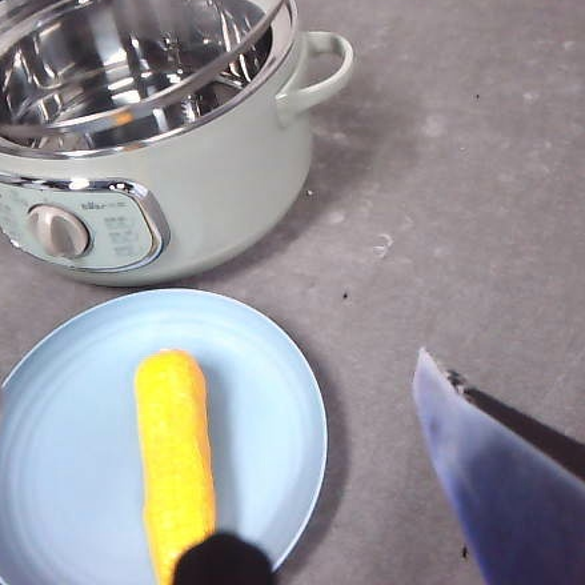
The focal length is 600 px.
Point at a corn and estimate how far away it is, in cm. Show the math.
Location: (180, 511)
Edge pixels: (144, 469), (209, 465)
Size in the image = √((209 − 144)² + (469 − 465)²) = 65 px
True size ≈ 3.4 cm
Depth = focal length × true size ÷ size in the image = 600 × 3.4 ÷ 65 = 31.4 cm
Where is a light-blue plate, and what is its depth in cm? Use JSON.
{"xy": [59, 492], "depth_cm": 34.3}
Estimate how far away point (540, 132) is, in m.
0.47
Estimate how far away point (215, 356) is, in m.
0.38
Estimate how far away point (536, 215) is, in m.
0.42
